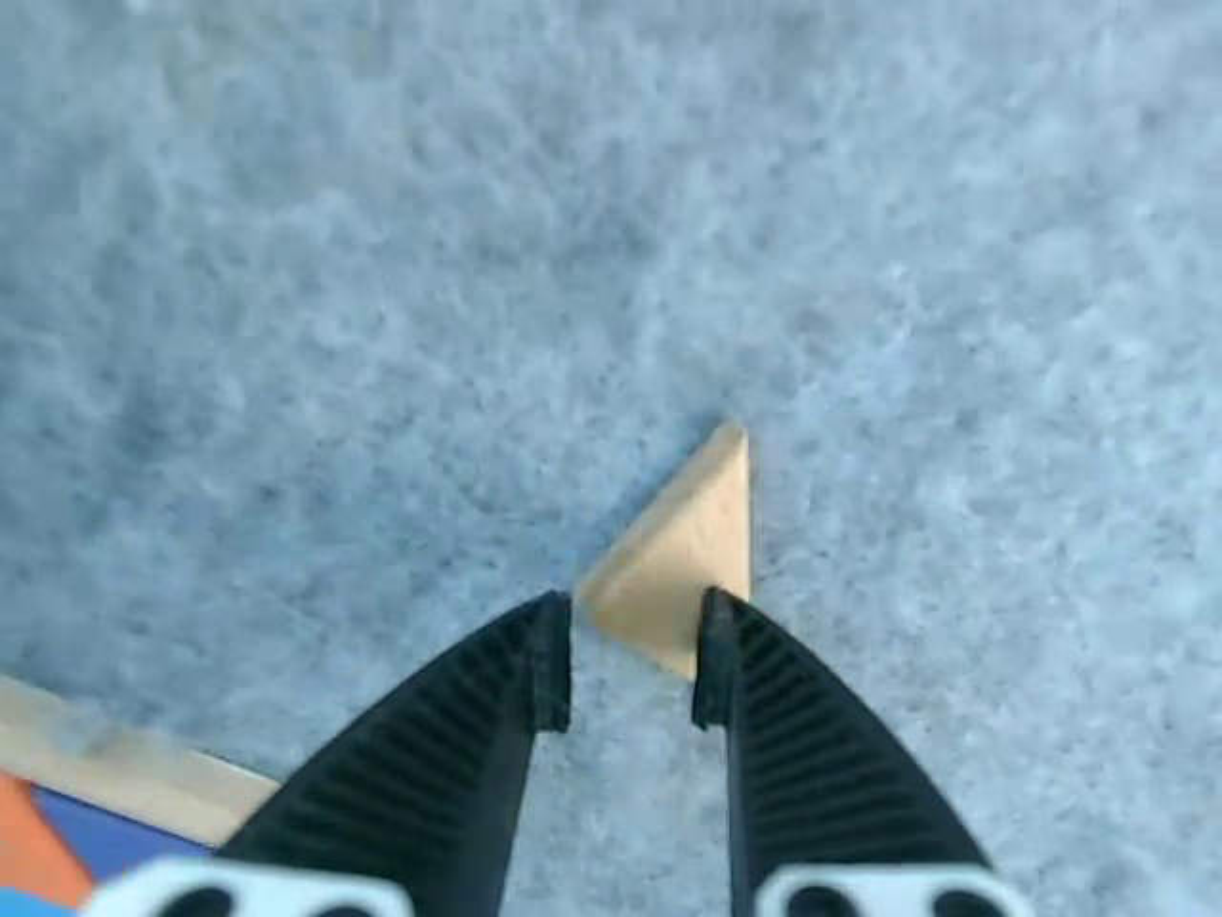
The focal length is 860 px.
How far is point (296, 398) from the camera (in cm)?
11.4
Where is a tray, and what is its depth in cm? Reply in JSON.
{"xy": [105, 770], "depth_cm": 13.4}
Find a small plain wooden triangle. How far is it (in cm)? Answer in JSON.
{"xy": [686, 551], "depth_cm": 12.0}
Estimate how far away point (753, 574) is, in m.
0.13
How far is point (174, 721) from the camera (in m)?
0.14
